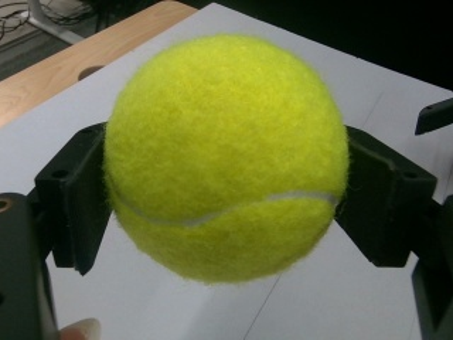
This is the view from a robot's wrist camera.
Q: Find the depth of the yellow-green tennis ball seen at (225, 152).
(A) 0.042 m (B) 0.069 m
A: (B)
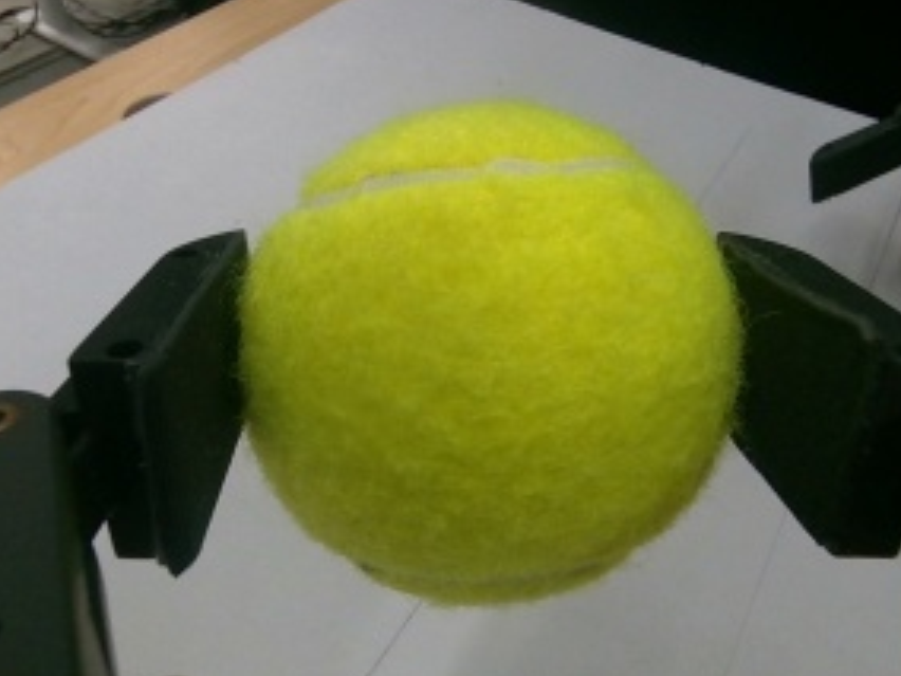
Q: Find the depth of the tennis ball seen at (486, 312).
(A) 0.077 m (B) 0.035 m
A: (A)
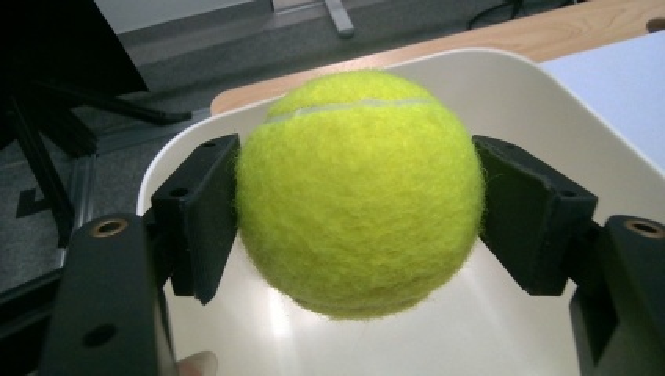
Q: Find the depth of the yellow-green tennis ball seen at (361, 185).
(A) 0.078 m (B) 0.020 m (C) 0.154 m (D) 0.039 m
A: (A)
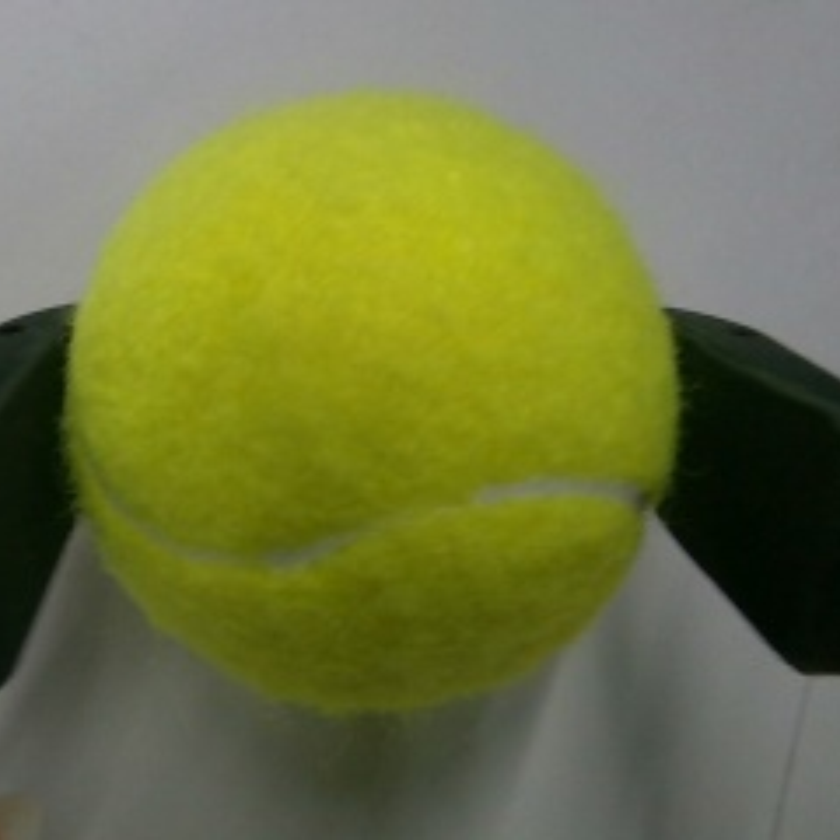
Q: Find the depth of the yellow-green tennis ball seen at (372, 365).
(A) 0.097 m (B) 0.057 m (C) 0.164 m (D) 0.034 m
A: (B)
